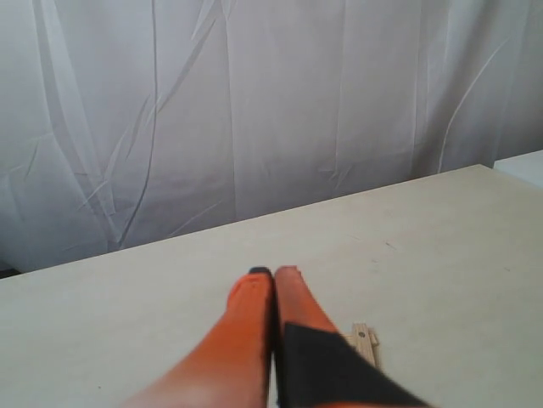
Prompt: Give me the depth of pixel (18, 144). In cm, please. Just the number.
Response: 70.0

Prompt: Distance, pixel (333, 31) to pixel (413, 236) in cm? Just the number.
Response: 42.9

Prompt: What distance separates pixel (413, 236) from the camera in cm? Just the number.
Response: 75.1

Prompt: Give me the range from the camera to pixel (144, 31). In cm, please. Just the number.
Response: 69.6

Prompt: So how far away from us is pixel (509, 391) in this picture in cm? Just the number.
Response: 46.7

Prompt: How far does pixel (251, 59) sit from pixel (509, 391) in cm? Just the number.
Response: 64.5

Prompt: How much farther from the viewer is pixel (532, 76) than pixel (333, 31) in cm? Just the number.
Response: 29.6

Prompt: Tell me the distance from the viewpoint to pixel (251, 59). In cm, please. Just the number.
Response: 79.6

